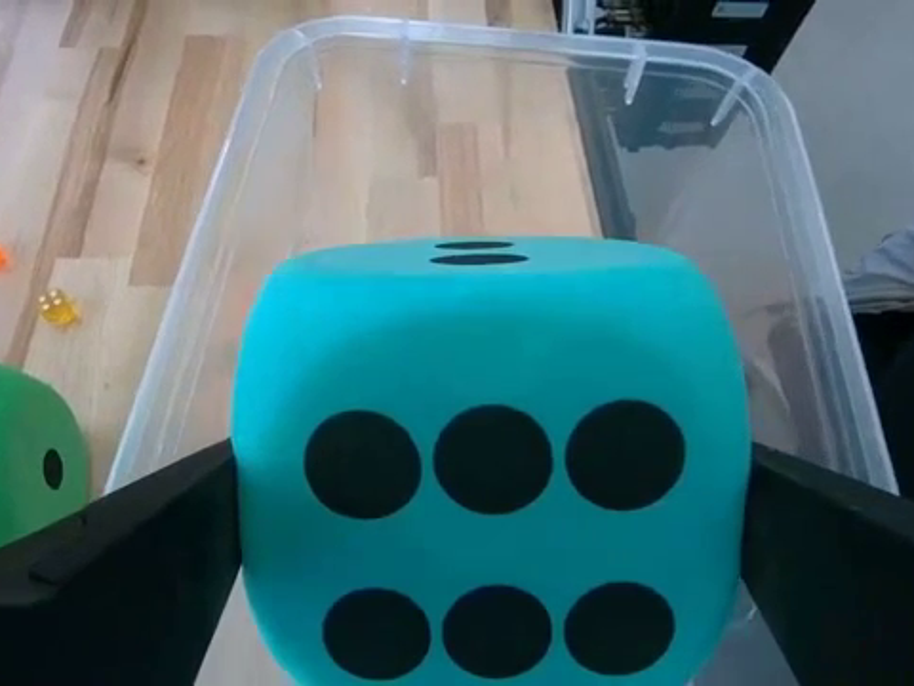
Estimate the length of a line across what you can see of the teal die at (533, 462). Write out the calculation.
Real size: about 7.3 cm
Edge pixels: (238, 462), (747, 462)
Apparent size = 747 - 238 = 509 px
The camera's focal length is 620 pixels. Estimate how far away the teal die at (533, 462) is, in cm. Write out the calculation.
Depth = focal length * real size / apparent size = 620 * 7.3 / 509 = 8.9 cm
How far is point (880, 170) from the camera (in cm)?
141.6
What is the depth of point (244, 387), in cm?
8.9
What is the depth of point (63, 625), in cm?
5.9
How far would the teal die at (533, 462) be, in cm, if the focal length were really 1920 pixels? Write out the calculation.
Depth = focal length * real size / apparent size = 1920 * 7.3 / 509 = 27.5 cm
